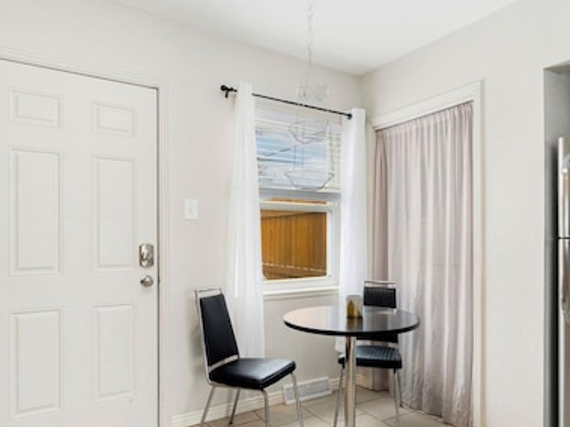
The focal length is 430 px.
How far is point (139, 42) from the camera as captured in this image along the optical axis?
286 cm

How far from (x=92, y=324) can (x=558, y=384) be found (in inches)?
105

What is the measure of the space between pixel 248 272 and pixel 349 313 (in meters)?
0.85

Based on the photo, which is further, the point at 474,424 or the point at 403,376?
the point at 403,376

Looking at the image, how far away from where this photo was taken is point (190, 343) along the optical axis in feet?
9.50

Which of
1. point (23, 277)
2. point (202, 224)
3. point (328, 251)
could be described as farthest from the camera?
point (328, 251)

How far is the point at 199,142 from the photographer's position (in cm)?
300

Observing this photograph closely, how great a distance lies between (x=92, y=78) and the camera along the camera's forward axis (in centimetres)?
274

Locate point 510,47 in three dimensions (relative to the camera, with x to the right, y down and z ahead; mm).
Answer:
(1337, -979, 2476)

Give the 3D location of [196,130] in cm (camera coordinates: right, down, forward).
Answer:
(-57, -54, 299)

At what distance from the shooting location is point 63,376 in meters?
2.57

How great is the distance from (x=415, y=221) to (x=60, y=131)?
2.34m

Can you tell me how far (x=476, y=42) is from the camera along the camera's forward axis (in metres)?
2.70

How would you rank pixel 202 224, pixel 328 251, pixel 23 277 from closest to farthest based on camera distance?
pixel 23 277 < pixel 202 224 < pixel 328 251

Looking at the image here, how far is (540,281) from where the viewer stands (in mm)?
2234

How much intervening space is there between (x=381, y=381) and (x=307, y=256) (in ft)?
3.90

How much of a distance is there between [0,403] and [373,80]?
129 inches

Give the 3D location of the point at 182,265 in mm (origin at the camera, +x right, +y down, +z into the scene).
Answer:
(-646, 344, 2899)

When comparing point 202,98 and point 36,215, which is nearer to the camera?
point 36,215

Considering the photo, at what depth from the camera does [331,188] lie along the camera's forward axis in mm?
3603

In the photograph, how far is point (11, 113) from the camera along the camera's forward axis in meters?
2.53

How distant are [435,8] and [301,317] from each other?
6.59 ft
